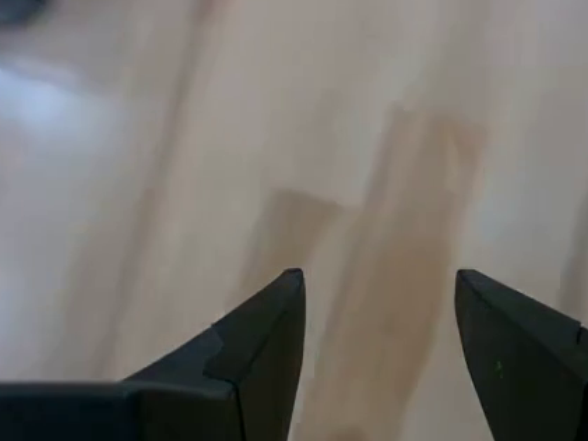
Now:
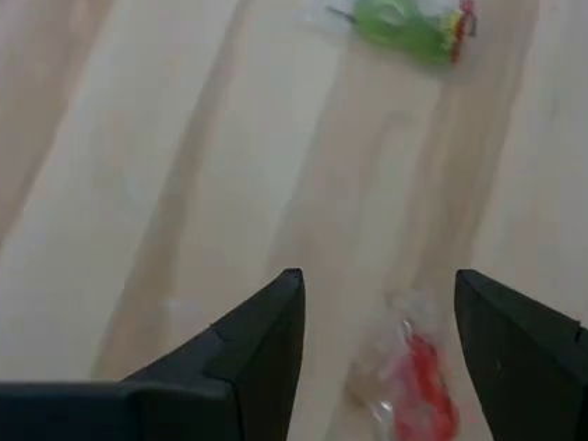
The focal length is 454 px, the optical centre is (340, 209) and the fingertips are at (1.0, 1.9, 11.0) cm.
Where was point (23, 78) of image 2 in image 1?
[412, 233]
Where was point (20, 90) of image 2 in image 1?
[411, 247]
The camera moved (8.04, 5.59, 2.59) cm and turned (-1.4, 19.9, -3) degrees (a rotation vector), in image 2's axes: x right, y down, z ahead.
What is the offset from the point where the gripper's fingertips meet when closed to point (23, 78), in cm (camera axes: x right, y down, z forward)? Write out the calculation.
Same point in image 1: (412, 233)
Lens distortion: small
Without the rotation = (412, 233) rotated by (1.4, -19.9, 3) degrees = (252, 221)
Disparity in x = 252 − 23 = 229 px
Pixels from centre = 252 − 340 = -88 px
Depth = (focal length × move right − pixels from centre × move ahead) ÷ disparity = (454 × 8.04 − (-88) × 2.59) ÷ 229 = (3650.16 − (-227.92)) ÷ 229 = 3878.08 ÷ 229 = 16.9 cm
Right of the camera ≈ -12.0 cm
Down from the camera ≈ -4.9 cm
Offset = (right, down, depth) − fingertips = (-12.0, -4.9, 16.9) − (1.0, 1.9, 11.0) = (-13.0, -6.8, 5.9) cm
Between the fingers? no
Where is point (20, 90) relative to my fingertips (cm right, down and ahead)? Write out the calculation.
Same point in image 1: (411, 247)
Lens distortion: small
Without the rotation = (411, 247) rotated by (1.4, -19.9, 3) degrees = (250, 235)
Disparity in x = 250 − 20 = 230 px
Pixels from centre = 250 − 340 = -90 px
Depth = (focal length × move right − pixels from centre × move ahead) ÷ disparity = (454 × 8.04 − (-90) × 2.59) ÷ 230 = (3650.16 − (-233.1)) ÷ 230 = 3883.26 ÷ 230 = 16.9 cm
Right of the camera ≈ -12.1 cm
Down from the camera ≈ -4.5 cm
Offset = (right, down, depth) − fingertips = (-12.1, -4.5, 16.9) − (1.0, 1.9, 11.0) = (-13.1, -6.4, 5.9) cm
Between the fingers? no
